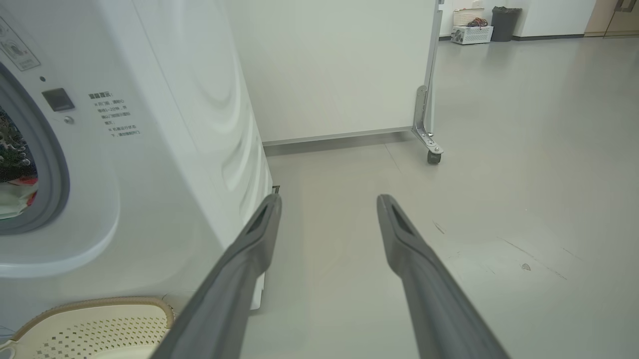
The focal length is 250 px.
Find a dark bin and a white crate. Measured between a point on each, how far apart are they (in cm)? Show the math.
Dark bin: at (504, 23), depth ≈ 270.1 cm
White crate: at (471, 33), depth ≈ 270.5 cm
Offset in the image plane ≈ 43.4 cm
Depth offset = 270.5 − 270.1 = 0.4 cm
Distance = √(offset in the image plane² + depth offset²) = √(43.4² + 0.4²) = 43.4 cm
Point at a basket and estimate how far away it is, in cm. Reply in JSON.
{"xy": [100, 311], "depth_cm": 40.9}
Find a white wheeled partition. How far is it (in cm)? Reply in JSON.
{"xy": [429, 114], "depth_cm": 91.1}
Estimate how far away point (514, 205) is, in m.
0.683
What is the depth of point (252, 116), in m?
0.681
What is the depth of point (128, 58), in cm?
20.6
